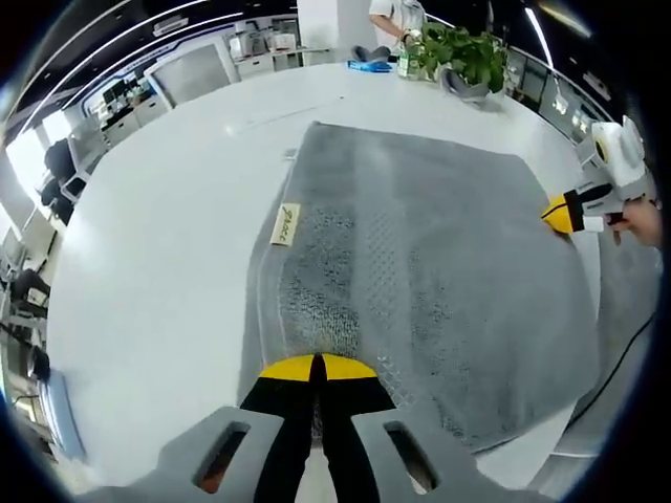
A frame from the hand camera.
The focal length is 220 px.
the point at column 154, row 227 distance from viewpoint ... 20 centimetres
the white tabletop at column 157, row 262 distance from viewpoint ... 17 centimetres
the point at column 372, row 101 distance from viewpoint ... 37 centimetres
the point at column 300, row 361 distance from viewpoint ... 10 centimetres
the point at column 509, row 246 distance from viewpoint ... 15 centimetres
